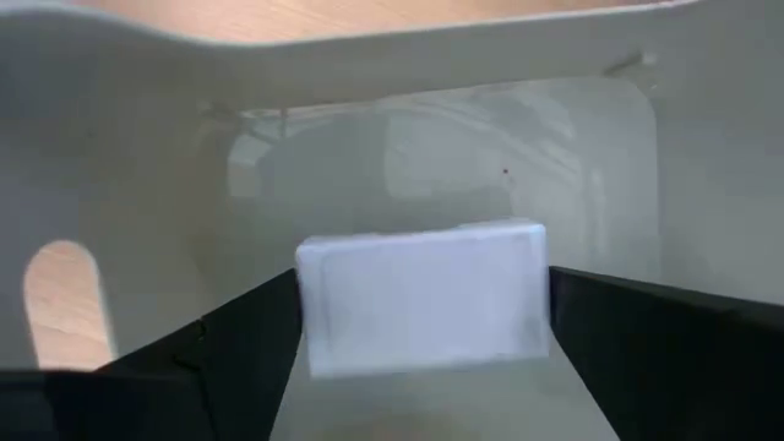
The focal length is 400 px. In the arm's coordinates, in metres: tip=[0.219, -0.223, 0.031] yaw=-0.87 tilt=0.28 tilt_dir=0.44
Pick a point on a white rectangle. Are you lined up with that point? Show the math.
White rectangle: pixel (423, 298)
Spot straight below the gripper: (428, 287)
Gap right in the image ≈ -0.003 m
Gap up in the image ≈ -0.001 m
Image right, in the arm's axes = (cos(yaw), sin(yaw)) = (cos(-0.87), sin(-0.87)) = (0.645, -0.764)
Image up, in the arm's axes = (-sin(yaw), cos(yaw)) = (0.764, 0.645)
Move = gap right × image right + gap up × image up = -0.003 × (0.645, -0.764) + (-0.001) × (0.764, 0.645) = (-0.003, 0.002) m
New position = tip + move = (0.219, -0.223) + (-0.003, 0.002) = (0.216, -0.221) m
Length of the move = √((-0.003)² + 0.002²) = 0.004 m
Lined up (within 0.02 m)? 0.004 < 0.02, so yes
